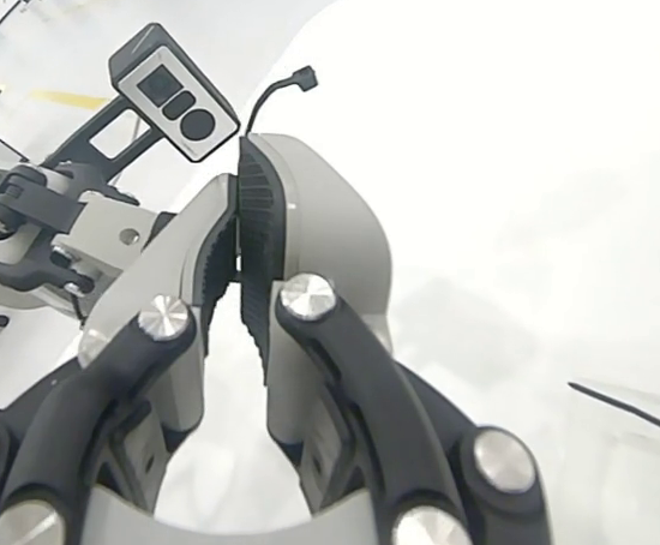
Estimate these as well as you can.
the spot at 490,337 range from camera: 28.8 cm
shallower of the spot at 23,375 and the spot at 78,373: The spot at 78,373
the spot at 579,168 / the spot at 490,337 distance: 10.7 cm
dist the spot at 78,373 to the spot at 51,335: 212.2 cm
camera proximity the spot at 249,283 vs the spot at 51,335: The spot at 249,283
distance camera to the spot at 579,168: 31.1 cm
